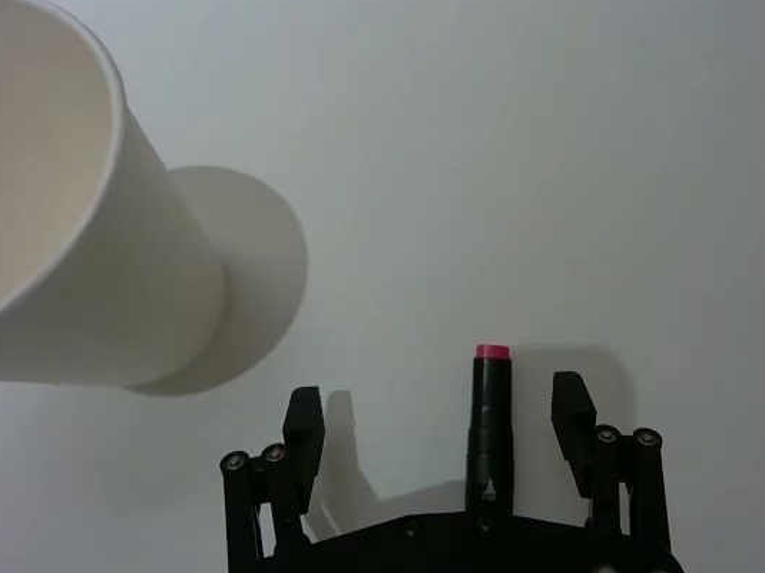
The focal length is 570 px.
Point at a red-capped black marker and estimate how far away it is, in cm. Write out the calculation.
Pixel: (489, 477)
Endpoints: (469, 430), (512, 430)
Size in pixels = 512 - 469 = 43 px
True size: about 1.4 cm
Distance = focal length * true size / size in pixels = 570 * 1.4 / 43 = 18.6 cm
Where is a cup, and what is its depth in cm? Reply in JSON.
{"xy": [98, 274], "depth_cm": 12.1}
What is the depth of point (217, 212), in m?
0.24
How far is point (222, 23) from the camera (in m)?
0.28
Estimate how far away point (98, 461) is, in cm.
21.0
